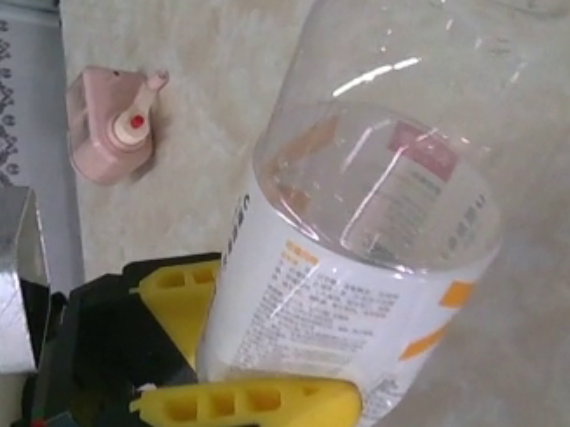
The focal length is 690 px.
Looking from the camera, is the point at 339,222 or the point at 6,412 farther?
the point at 6,412

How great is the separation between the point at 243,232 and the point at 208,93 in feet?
1.21

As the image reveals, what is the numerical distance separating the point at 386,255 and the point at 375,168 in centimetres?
2.2

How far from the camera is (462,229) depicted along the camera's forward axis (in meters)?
0.16

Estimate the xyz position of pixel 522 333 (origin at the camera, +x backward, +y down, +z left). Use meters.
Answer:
(-0.295, 0.053, -0.105)

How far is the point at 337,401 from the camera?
0.640ft

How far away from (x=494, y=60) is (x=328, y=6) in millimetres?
38

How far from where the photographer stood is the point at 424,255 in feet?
0.53

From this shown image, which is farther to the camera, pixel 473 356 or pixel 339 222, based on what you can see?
pixel 473 356

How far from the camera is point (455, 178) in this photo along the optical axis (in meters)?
0.15

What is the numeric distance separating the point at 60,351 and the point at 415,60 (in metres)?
0.15

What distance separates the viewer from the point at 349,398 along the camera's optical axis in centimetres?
19.6

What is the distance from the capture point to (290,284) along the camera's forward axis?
0.17 metres

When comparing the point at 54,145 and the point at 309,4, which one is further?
the point at 54,145

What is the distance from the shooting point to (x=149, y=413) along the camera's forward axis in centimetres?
19.6

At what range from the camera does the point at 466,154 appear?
0.15 meters

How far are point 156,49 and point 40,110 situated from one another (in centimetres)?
33.0

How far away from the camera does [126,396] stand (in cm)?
24.1

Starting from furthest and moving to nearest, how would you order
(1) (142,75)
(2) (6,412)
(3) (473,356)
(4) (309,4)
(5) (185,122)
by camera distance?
(1) (142,75)
(5) (185,122)
(4) (309,4)
(3) (473,356)
(2) (6,412)

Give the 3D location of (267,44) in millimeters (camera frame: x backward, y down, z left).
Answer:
(-464, -110, 11)

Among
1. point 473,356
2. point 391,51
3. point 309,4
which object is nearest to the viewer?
point 391,51

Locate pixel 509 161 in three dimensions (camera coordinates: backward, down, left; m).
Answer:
(-0.154, -0.012, -0.051)

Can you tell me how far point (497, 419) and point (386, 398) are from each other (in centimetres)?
12.0
